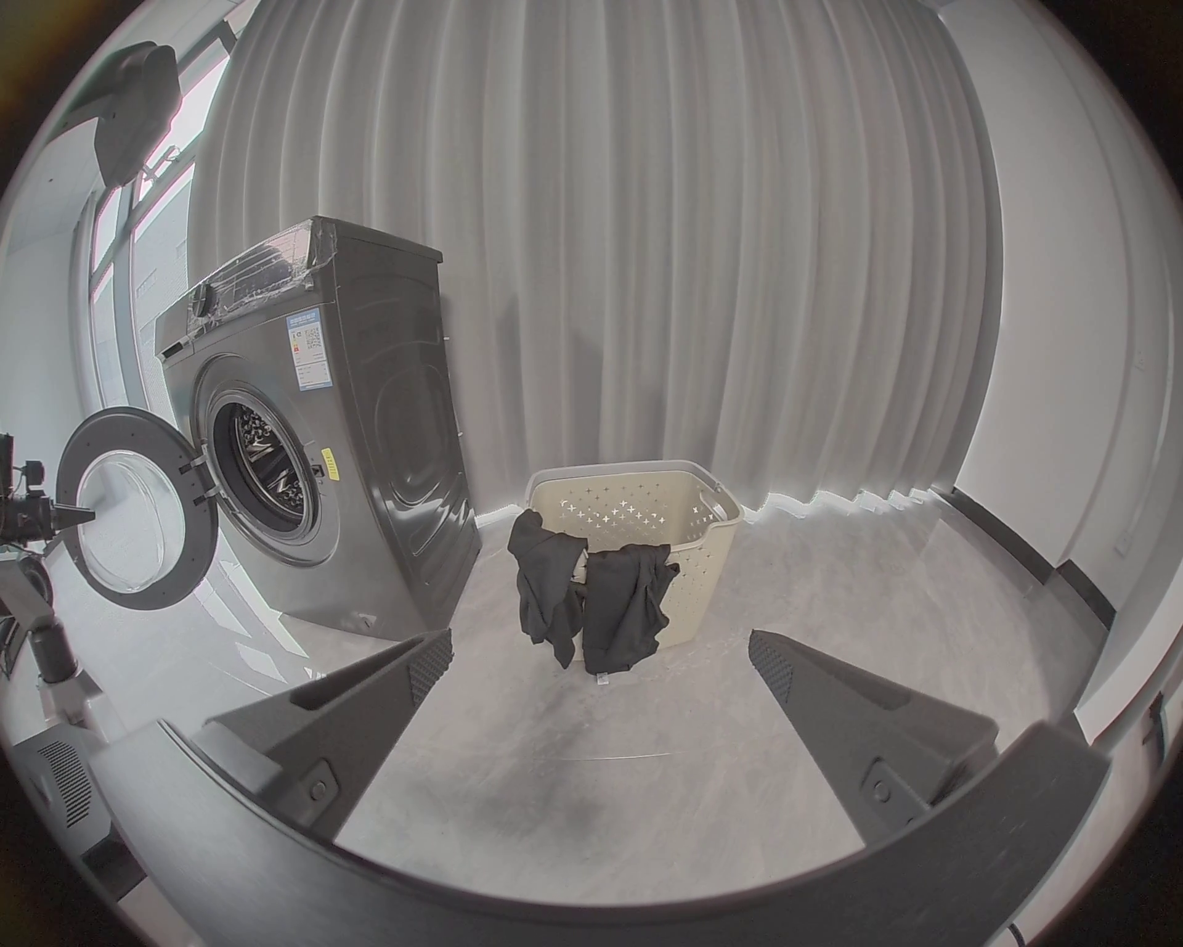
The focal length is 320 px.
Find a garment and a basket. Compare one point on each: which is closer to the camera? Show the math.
Garment: pixel (630, 580), depth ≈ 48.3 cm
Basket: pixel (650, 501), depth ≈ 74.9 cm
Depths: 48.3 < 74.9
Answer: garment
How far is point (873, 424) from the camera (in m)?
0.975
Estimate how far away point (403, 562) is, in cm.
53.3
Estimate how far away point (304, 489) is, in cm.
44.7
